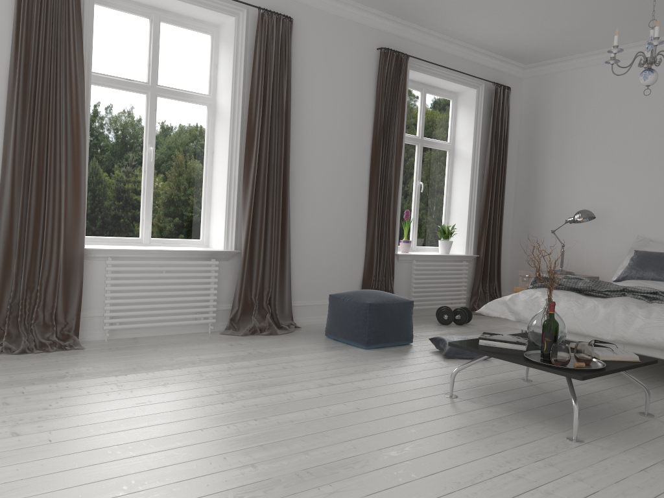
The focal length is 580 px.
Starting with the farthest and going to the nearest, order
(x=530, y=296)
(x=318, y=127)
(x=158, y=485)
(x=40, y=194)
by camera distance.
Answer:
(x=318, y=127) > (x=530, y=296) > (x=40, y=194) > (x=158, y=485)

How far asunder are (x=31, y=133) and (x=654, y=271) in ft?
17.2

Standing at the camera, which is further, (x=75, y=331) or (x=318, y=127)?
(x=318, y=127)

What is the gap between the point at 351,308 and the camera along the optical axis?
4.49 metres

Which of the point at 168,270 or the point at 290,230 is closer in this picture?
the point at 168,270

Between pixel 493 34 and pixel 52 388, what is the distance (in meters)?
5.27

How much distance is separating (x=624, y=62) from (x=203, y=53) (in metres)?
4.44

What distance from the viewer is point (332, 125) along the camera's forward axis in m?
5.42

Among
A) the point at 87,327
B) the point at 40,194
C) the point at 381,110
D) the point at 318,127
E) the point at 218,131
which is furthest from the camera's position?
the point at 381,110

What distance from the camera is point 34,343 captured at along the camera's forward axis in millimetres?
3768

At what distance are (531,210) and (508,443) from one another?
4903 mm

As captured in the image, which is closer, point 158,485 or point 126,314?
point 158,485

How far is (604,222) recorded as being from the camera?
633cm

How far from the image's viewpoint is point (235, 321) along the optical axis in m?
4.77

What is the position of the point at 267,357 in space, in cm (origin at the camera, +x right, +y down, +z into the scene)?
(-45, 75, 399)

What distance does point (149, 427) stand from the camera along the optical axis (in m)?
2.56

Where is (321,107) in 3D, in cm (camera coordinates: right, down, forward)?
(-10, -131, 532)

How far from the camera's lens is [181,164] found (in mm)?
4908

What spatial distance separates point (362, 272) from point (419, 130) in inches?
75.8

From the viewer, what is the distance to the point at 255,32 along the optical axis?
191 inches

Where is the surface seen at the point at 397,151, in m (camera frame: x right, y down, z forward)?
(0.67, -0.99, 5.84)

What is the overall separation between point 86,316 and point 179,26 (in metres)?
2.48

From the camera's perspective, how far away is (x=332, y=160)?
5.45 meters
